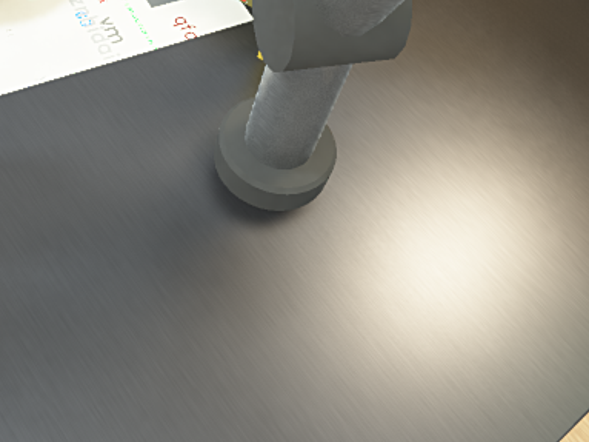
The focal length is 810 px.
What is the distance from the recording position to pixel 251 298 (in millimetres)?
655

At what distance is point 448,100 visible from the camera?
0.817 m

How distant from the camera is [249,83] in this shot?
76.7 centimetres

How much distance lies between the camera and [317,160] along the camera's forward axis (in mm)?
695

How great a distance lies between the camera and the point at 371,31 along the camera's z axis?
0.540 metres

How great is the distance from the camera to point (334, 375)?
0.640 meters
